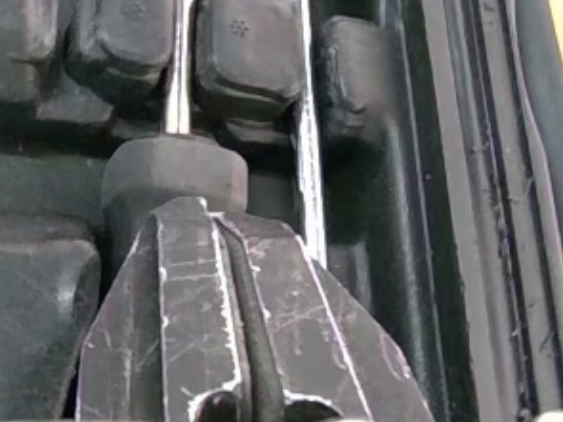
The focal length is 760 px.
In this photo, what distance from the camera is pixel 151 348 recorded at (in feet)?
0.224

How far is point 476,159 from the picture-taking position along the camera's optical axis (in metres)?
0.136

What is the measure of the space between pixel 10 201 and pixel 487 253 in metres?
0.078

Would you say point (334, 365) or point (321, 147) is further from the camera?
point (321, 147)

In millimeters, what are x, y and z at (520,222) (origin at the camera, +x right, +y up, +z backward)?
(39, -2, -134)

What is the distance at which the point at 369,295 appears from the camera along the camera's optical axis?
0.434 ft

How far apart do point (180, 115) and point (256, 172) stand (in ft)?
0.067

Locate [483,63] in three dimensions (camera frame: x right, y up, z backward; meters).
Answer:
(0.035, 0.026, -0.141)

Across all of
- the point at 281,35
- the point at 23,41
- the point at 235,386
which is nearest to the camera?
the point at 235,386

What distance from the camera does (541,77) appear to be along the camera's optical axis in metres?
0.146

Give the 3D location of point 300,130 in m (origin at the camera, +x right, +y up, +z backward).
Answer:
(0.003, 0.014, -0.132)

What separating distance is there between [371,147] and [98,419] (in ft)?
0.280

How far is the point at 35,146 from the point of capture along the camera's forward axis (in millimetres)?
122

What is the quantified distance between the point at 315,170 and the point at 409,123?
0.063 feet

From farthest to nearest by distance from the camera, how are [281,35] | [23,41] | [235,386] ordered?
1. [281,35]
2. [23,41]
3. [235,386]

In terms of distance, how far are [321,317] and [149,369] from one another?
1.7 centimetres

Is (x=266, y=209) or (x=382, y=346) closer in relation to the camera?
(x=382, y=346)

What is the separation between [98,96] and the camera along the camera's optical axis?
0.399ft

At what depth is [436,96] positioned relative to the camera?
5.25 inches

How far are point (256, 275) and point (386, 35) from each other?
76mm

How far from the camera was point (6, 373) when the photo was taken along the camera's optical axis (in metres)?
0.095

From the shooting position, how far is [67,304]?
10.1 cm

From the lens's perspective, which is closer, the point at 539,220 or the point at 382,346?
the point at 382,346
